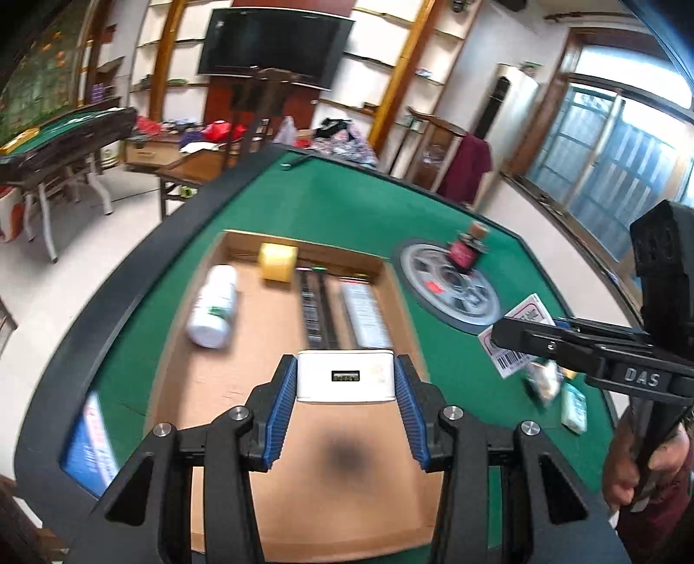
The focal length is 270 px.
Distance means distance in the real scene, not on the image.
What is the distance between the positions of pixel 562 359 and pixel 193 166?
1.420 m

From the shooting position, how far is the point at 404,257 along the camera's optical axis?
424mm

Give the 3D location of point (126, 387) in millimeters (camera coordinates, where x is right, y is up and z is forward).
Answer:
(-184, -80, 156)

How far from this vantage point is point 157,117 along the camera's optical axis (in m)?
1.673

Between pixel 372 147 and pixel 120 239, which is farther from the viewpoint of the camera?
pixel 372 147

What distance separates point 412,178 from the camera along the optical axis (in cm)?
131.2

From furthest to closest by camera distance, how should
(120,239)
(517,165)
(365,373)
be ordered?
(517,165) > (120,239) > (365,373)

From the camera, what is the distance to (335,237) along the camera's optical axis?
0.402 metres

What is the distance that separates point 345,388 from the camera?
0.353 ft

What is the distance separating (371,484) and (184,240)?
1.090 ft

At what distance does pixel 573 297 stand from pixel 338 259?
56.13 inches

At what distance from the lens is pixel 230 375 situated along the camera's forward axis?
20.0 centimetres

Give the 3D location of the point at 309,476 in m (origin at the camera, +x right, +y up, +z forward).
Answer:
(-0.027, -0.135, 0.161)

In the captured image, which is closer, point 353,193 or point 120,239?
point 353,193

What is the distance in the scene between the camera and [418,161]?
1.276 meters

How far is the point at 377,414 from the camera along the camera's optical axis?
215 mm

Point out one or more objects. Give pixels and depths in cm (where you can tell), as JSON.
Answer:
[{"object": "blue-and-white pack", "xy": [91, 443]}, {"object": "white bottle", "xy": [214, 306], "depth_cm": 20.4}, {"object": "open cardboard box", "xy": [243, 391]}, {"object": "green felt table", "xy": [347, 204], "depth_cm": 50.1}, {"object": "small dark bottle", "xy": [466, 252], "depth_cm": 42.2}, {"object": "yellow tape roll", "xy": [277, 261], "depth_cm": 26.6}]

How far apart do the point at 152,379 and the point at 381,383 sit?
0.192 m
